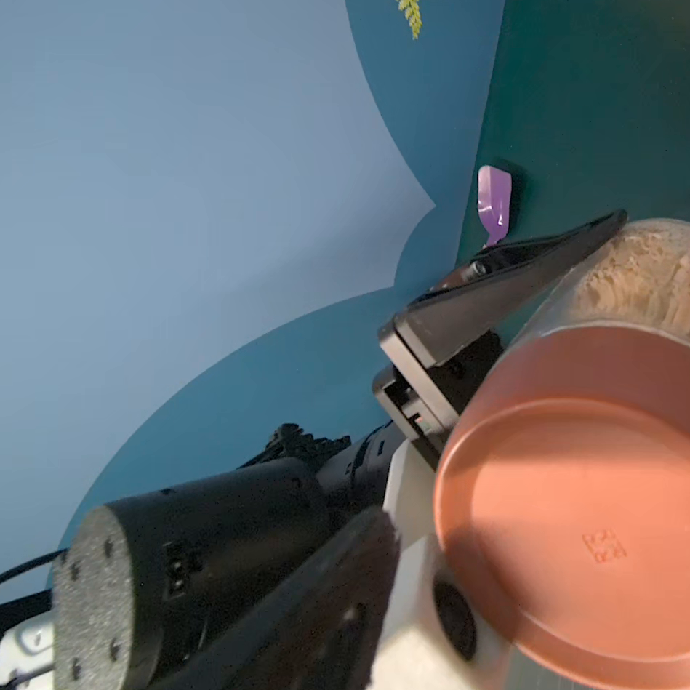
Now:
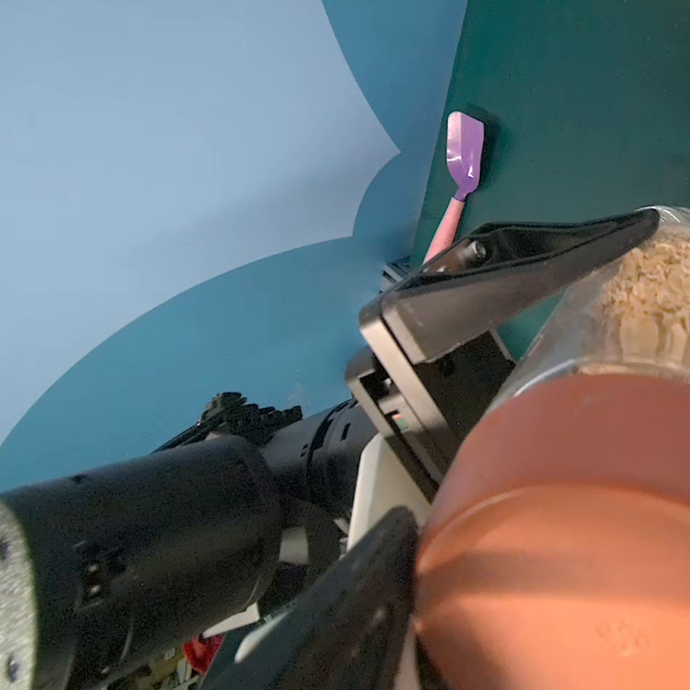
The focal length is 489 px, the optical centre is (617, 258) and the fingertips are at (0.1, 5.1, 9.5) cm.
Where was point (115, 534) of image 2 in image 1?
[195, 537]
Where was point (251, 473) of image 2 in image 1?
[304, 488]
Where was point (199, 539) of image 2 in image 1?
[262, 544]
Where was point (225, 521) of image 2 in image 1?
[283, 529]
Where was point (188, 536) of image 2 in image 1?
[253, 541]
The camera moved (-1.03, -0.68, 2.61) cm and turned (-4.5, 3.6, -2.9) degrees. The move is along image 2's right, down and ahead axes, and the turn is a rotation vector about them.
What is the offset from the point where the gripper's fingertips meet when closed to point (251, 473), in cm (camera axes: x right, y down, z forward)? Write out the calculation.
Match in image 1: (304, 488)
Lens distortion: small, but non-square pixels can throw off triangulation
Depth by eye ≈ 18.4 cm
Right of the camera ≈ -13.8 cm
Down from the camera ≈ 7.6 cm
From the fingertips = (right, down, depth) - fingertips = (-13.8, 7.6, 18.4) - (0.1, 5.1, 9.5) = (-13.9, 2.5, 8.9) cm
Would closing now pinch that exact spot? no
